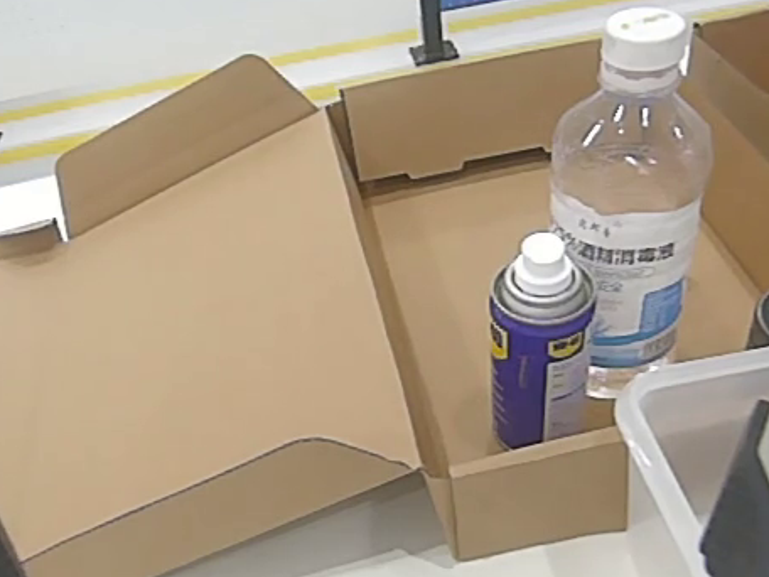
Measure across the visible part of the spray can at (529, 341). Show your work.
Real span ≈ 4.1 cm
Edges: (489, 341), (587, 341)
Span in pixels = 587 − 489 = 98 px
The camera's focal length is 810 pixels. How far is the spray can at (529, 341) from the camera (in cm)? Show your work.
Depth = focal length × real span ÷ span in pixels = 810 × 4.1 ÷ 98 = 33.9 cm
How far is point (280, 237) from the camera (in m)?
0.458
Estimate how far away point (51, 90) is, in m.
2.499
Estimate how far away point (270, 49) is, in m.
2.494
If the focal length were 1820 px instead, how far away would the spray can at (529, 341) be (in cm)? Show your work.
Depth = focal length × real span ÷ span in pixels = 1820 × 4.1 ÷ 98 = 76.1 cm
